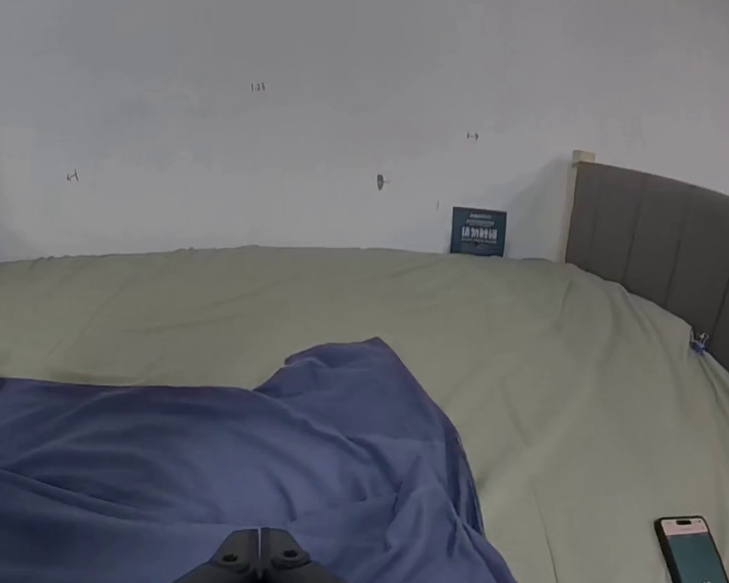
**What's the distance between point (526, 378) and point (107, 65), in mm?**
1354 mm

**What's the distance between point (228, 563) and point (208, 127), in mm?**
1209 mm

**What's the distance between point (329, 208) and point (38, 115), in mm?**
1040 mm

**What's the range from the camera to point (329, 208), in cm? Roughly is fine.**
118 cm

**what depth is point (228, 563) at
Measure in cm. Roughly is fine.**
7 cm

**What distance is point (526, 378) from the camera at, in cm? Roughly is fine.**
50 cm

